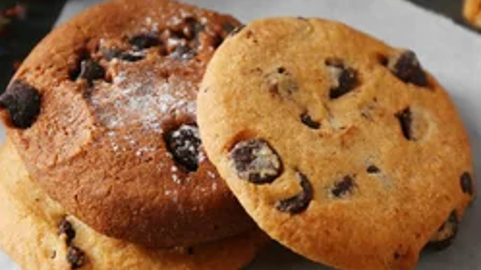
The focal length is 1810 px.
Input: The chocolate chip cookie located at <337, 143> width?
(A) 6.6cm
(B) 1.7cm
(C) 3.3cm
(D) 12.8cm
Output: (A)
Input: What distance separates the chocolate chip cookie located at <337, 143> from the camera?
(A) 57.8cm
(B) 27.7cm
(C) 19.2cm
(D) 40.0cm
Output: (D)
